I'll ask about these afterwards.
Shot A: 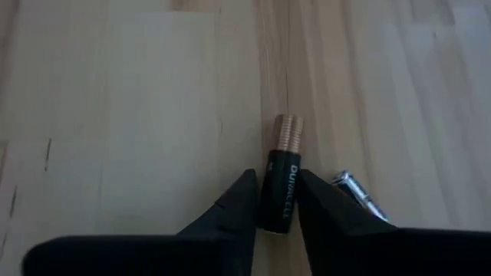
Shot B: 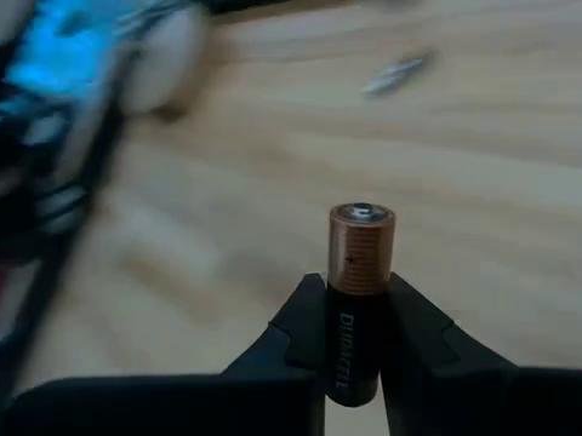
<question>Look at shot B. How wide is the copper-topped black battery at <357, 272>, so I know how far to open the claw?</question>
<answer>12 millimeters.</answer>
